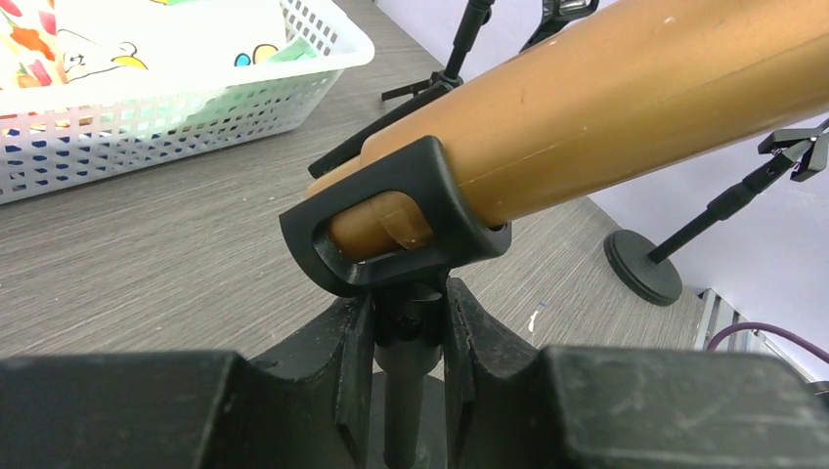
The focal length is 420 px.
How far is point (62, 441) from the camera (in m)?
0.03
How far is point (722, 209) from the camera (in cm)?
45.3
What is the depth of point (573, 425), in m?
0.03
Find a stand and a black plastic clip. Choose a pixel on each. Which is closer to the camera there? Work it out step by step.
Stand: at (799, 146), depth ≈ 38.2 cm
Black plastic clip: at (413, 173), depth ≈ 8.2 cm
Compare the depths: 8.2 < 38.2
Closer to the camera: black plastic clip
